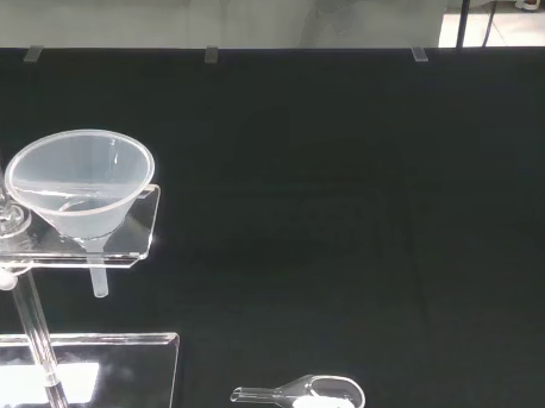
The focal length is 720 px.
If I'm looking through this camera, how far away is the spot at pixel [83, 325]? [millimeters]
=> Around 650 millimeters.
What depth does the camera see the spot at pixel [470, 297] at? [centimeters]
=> Maybe 67.5 centimeters.
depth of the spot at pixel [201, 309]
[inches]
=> Roughly 26.1 inches from the viewpoint.
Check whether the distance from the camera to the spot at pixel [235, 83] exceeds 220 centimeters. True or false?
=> False
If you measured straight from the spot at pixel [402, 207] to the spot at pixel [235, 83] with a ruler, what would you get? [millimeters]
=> Around 323 millimeters, point to point.
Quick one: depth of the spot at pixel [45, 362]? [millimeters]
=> About 578 millimeters.
